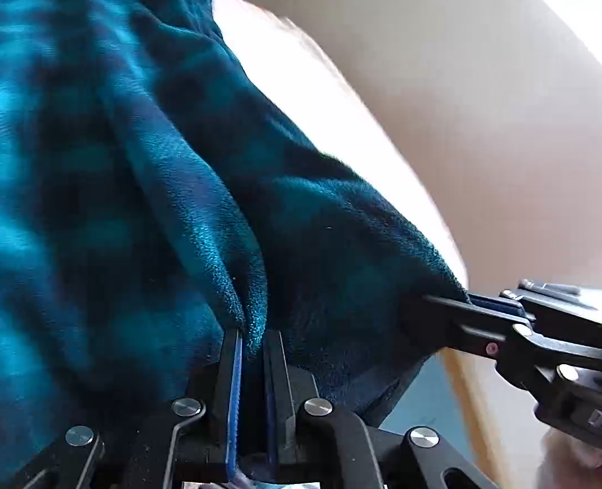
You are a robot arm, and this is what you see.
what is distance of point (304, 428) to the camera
~7.4 centimeters
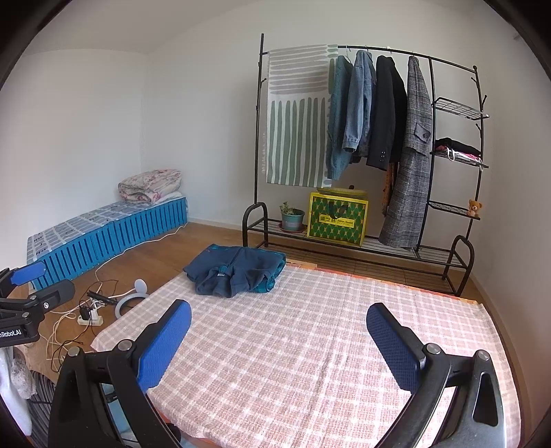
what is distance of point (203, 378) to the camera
~35.4 centimeters
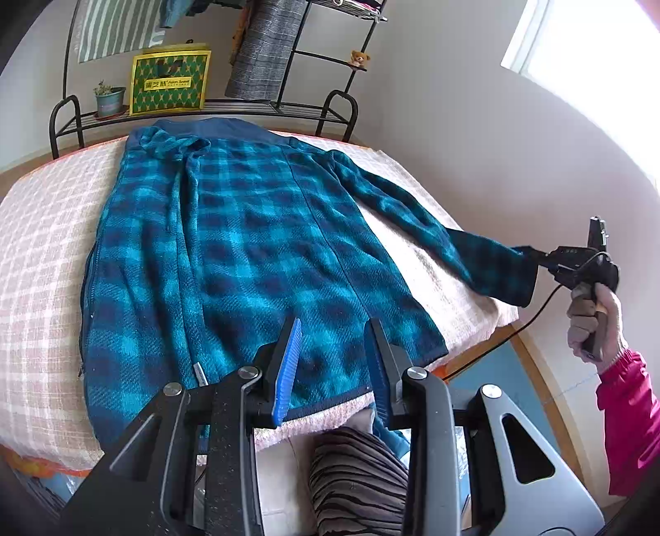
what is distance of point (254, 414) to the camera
~6.5 centimeters
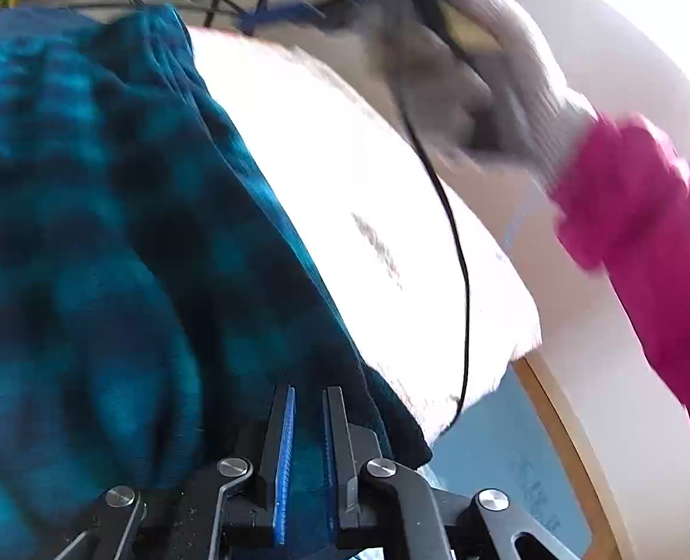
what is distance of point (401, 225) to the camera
~36.7 centimeters
